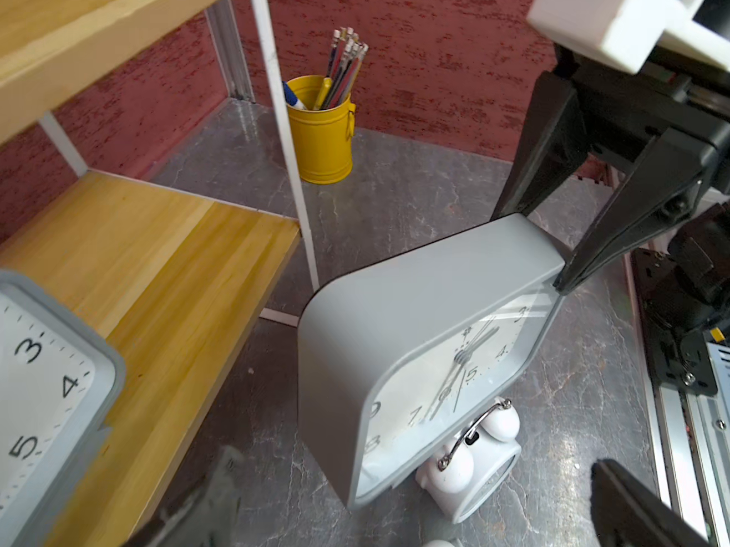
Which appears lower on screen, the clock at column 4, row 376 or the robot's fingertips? the robot's fingertips
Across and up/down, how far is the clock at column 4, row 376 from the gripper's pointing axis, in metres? 0.181 m to the left; 0.026 m down
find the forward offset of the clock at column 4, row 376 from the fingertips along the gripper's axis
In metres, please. 0.065 m
